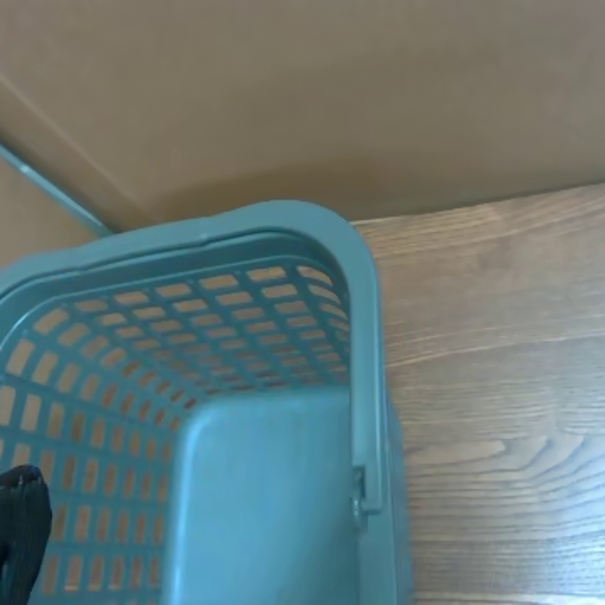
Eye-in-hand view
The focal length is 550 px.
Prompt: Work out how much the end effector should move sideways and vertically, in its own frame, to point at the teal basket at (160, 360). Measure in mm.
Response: left by 147 mm, down by 190 mm

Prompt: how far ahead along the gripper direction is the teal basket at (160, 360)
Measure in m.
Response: 0.347 m

